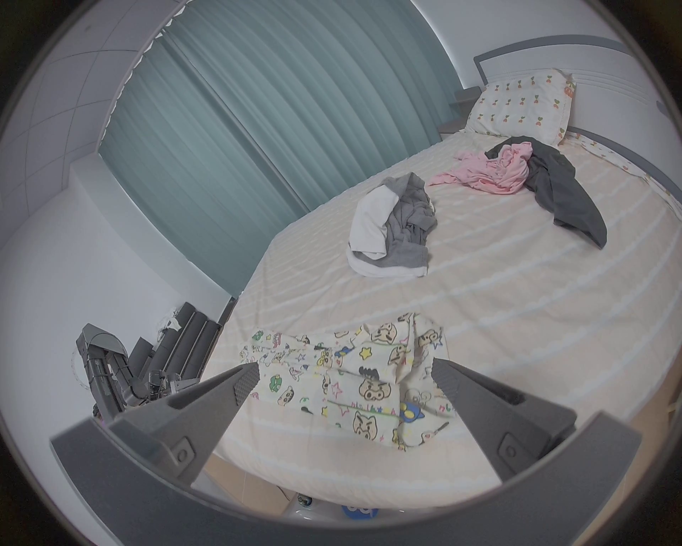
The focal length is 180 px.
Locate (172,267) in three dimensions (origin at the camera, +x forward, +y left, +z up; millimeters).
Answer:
(1701, 1994, 64)

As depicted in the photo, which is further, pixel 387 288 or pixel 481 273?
pixel 387 288

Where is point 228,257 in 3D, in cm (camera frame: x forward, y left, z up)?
(195.1, 131.2, 18.8)

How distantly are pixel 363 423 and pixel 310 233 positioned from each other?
95.0 centimetres

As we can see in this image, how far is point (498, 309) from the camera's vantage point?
247mm

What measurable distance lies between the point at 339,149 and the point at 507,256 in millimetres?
1407

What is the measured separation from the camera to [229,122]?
3.559 feet

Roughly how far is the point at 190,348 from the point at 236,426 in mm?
1861

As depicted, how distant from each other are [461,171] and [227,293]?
2760mm

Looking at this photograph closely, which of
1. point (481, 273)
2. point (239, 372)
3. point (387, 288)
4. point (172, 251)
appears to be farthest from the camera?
point (172, 251)

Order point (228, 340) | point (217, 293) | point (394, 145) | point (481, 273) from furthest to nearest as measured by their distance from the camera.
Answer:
1. point (217, 293)
2. point (394, 145)
3. point (228, 340)
4. point (481, 273)

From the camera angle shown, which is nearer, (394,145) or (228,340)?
(228,340)

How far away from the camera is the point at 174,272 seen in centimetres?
172.0

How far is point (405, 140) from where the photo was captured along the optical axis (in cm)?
122.0

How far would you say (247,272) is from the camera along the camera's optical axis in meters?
2.102

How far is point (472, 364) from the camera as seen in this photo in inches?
8.74

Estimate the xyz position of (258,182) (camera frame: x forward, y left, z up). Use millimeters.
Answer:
(1437, 722, 798)

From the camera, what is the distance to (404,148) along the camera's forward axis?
1.255 meters

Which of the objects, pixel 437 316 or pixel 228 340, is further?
pixel 228 340

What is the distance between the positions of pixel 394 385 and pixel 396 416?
0.148 ft

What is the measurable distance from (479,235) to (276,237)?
1426 mm

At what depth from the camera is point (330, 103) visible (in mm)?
1057

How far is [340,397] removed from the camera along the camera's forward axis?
27.4cm
